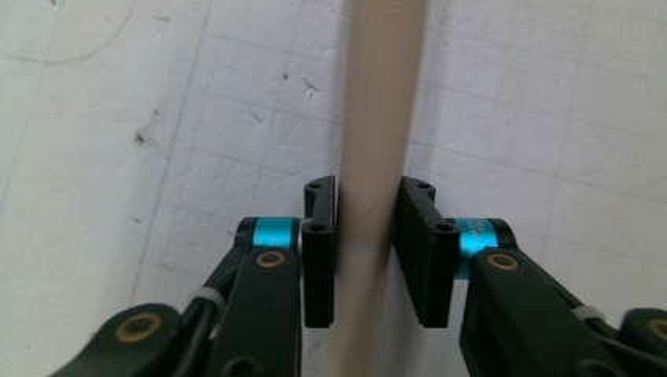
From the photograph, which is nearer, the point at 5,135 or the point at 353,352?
the point at 353,352

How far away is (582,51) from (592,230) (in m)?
0.060

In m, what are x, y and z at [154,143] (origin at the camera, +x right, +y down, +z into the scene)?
(-0.060, -0.015, 0.114)

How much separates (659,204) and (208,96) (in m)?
0.153

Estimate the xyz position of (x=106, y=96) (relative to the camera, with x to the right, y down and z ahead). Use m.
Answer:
(-0.077, -0.031, 0.115)

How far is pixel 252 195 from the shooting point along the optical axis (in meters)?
0.112

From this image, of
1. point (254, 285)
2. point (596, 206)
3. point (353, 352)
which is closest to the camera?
point (254, 285)

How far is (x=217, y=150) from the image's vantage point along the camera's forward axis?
0.113m

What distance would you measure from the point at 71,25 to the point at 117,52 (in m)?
0.019

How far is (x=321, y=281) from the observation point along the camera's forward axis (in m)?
0.073

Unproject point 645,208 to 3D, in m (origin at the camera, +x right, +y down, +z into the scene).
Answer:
(0.102, 0.006, 0.110)

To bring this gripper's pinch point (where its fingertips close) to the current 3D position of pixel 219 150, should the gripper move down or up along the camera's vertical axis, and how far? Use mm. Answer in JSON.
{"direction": "up", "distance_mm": 20}

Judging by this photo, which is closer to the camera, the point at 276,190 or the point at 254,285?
the point at 254,285

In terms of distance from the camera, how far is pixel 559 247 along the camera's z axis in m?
0.110

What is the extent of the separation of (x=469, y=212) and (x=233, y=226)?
0.077m

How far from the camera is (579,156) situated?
0.112 meters

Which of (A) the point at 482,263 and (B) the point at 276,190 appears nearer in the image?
(A) the point at 482,263

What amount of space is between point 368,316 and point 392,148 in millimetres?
44

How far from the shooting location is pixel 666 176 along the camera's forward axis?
0.111 metres

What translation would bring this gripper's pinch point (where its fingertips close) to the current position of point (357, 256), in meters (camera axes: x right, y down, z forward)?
(-0.003, 0.010, -0.026)

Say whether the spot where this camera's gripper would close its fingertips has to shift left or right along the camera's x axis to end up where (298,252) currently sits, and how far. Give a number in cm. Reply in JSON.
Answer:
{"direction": "left", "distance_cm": 1.7}

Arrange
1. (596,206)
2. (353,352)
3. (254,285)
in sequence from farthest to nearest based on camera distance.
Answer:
1. (596,206)
2. (353,352)
3. (254,285)

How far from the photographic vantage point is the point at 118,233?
0.367ft

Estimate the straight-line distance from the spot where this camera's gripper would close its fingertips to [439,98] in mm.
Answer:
46

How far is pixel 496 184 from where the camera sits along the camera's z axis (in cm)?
11.1

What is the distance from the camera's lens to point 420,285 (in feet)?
0.247

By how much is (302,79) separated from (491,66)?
0.064 metres
